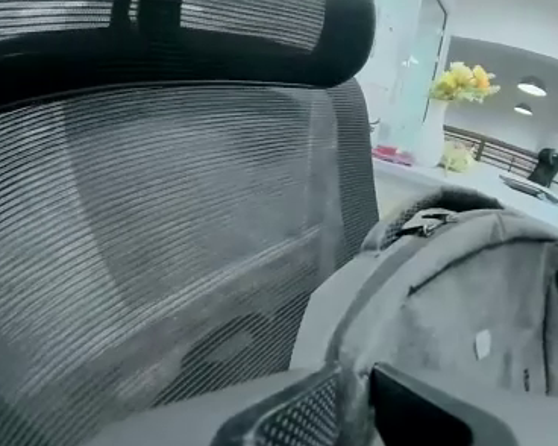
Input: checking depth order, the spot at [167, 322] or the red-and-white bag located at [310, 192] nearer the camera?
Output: Can't see any red-and-white bag.
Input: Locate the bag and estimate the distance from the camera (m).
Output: [478, 314], 0.104 meters
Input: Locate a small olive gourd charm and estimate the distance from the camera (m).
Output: Small olive gourd charm not found.
